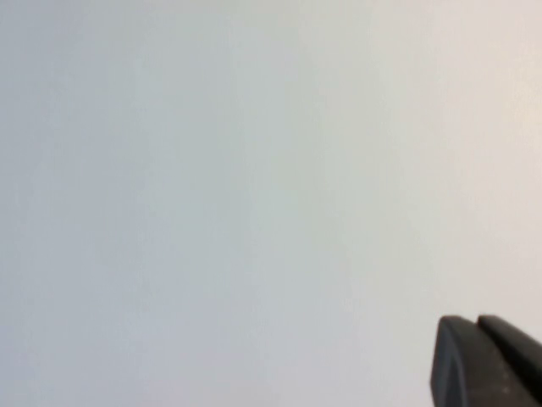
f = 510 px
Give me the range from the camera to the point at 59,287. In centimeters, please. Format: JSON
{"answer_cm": 43.9}
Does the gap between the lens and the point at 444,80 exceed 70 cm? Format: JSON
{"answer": false}
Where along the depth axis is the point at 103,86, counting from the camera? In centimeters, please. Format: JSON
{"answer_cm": 43.4}
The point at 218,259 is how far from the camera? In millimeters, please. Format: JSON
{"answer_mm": 436}
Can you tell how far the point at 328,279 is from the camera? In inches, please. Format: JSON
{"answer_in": 17.1}
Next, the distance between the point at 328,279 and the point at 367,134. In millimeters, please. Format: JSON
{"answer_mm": 126}
